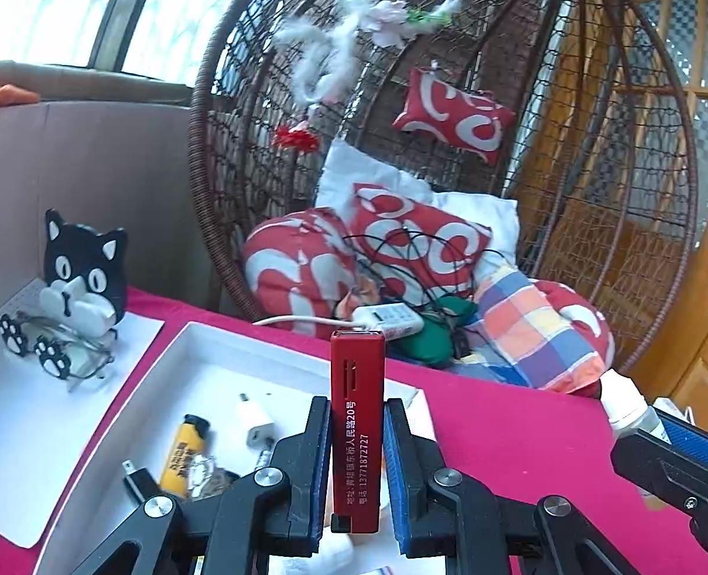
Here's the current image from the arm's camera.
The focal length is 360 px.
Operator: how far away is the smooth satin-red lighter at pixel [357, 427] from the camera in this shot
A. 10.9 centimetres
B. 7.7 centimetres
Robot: A
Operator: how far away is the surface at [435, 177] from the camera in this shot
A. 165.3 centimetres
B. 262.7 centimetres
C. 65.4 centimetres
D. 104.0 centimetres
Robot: D
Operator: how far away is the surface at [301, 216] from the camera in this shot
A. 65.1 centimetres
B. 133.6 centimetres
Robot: A
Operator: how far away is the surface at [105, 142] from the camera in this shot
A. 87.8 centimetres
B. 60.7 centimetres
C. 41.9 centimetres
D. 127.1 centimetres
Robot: C
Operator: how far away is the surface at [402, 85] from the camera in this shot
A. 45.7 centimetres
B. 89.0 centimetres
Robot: B
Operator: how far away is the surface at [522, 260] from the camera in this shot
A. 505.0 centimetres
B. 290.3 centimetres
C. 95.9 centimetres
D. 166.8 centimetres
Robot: C
